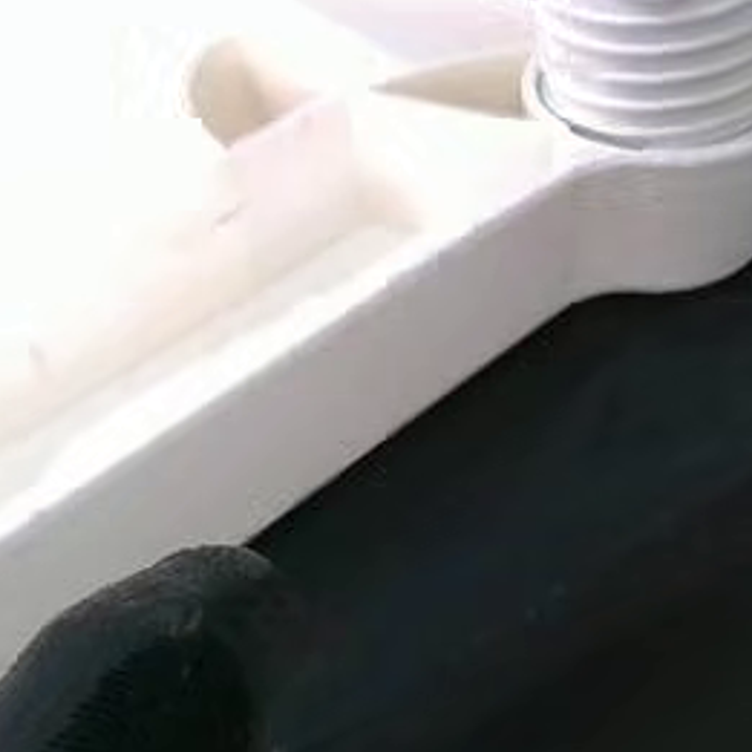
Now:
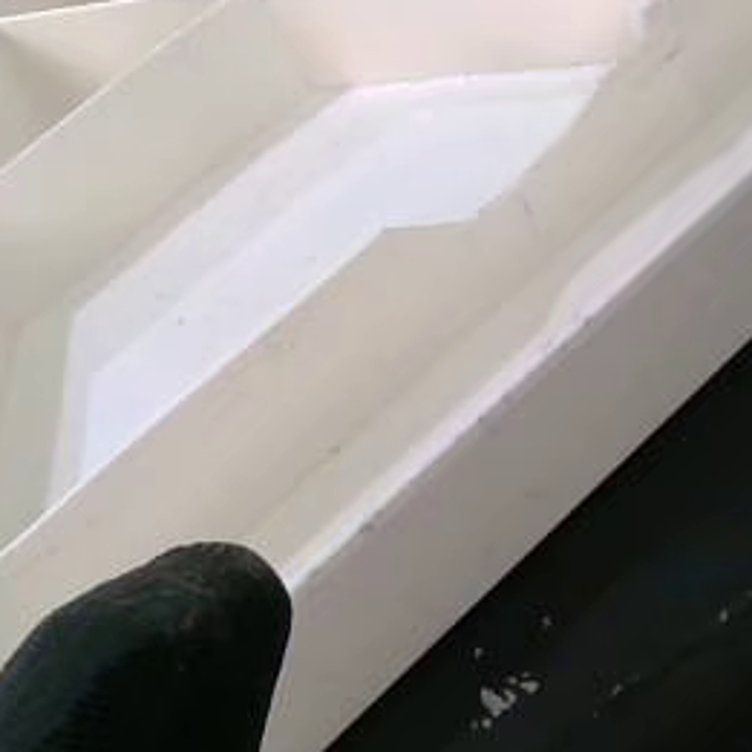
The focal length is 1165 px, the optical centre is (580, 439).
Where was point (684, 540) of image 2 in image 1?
hidden
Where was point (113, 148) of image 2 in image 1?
out of view
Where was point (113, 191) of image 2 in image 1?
out of view
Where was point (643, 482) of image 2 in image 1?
hidden
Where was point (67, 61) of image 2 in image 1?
out of view
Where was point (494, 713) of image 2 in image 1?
out of view
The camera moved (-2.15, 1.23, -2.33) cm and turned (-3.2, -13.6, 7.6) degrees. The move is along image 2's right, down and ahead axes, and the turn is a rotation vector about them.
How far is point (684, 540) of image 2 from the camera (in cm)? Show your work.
In image 1: hidden, so can't triangulate
Estimated depth ≈ 20.9 cm
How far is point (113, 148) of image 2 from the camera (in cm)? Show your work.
In image 1: out of view, so can't triangulate
Estimated depth ≈ 29.4 cm
